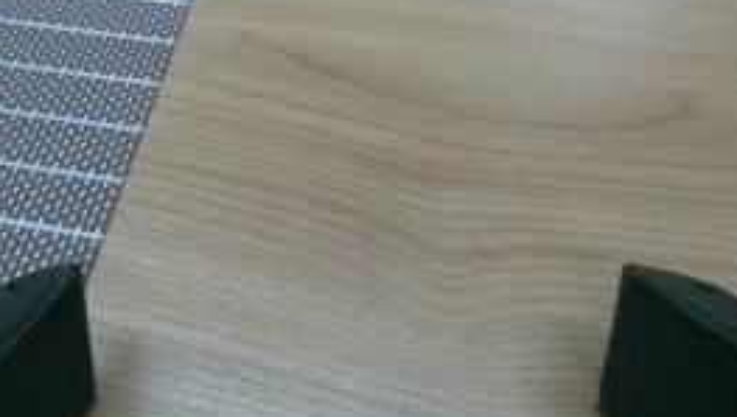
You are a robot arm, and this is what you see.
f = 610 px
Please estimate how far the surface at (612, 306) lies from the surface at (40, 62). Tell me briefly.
Measured point to point, the surface at (612, 306) and the surface at (40, 62) are 0.127 m apart.
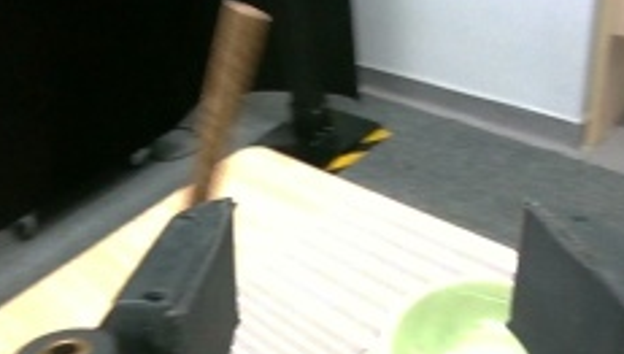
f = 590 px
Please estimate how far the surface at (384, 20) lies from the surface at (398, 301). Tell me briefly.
Measured point to point, the surface at (384, 20) and the surface at (398, 301) are 1.564 m apart.
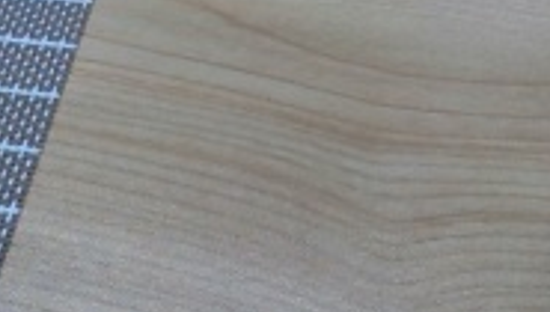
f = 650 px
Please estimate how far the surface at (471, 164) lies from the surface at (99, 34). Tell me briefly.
Measured point to point, the surface at (471, 164) and the surface at (99, 34) are 0.077 m apart.
